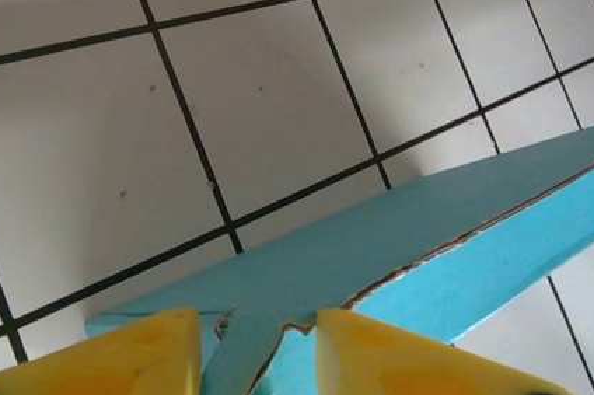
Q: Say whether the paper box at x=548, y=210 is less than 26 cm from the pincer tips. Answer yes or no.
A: yes
